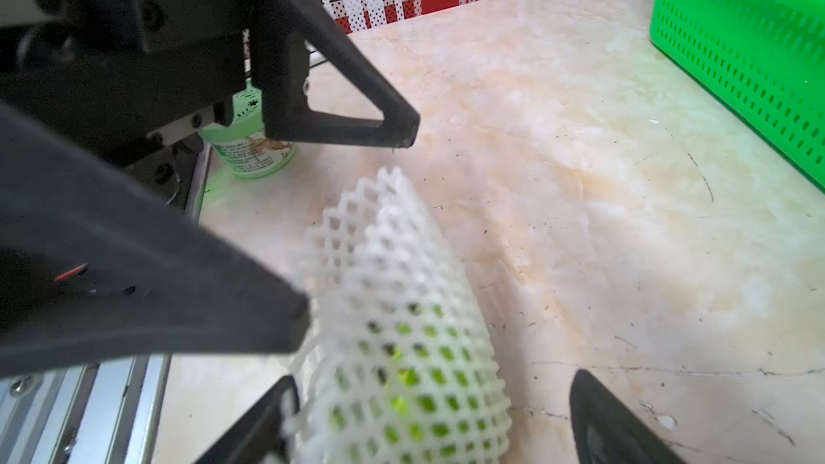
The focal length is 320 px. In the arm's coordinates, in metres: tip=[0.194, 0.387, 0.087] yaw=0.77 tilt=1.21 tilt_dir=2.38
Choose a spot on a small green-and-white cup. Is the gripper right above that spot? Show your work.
Small green-and-white cup: at (248, 151)
Where the gripper would land: (443, 446)
Offset right in the image ≈ -0.156 m
Offset up in the image ≈ 0.184 m
Image right, in the arm's axes = (cos(yaw), sin(yaw)) = (cos(0.77), sin(0.77)) = (0.718, 0.696)
Image up, in the arm's axes = (-sin(yaw), cos(yaw)) = (-0.696, 0.718)
Move = offset right * image right + offset up * image up = -0.156 * (0.718, 0.696) + 0.184 * (-0.696, 0.718) = (-0.240, 0.024) m
Goal = tip + move = (0.194, 0.387) + (-0.240, 0.024) = (-0.046, 0.411) m
Distance to move = sqrt((-0.240)^2 + 0.024^2) = 0.241 m
Lined up (within 0.02 m)? 0.241 >= 0.02, so no
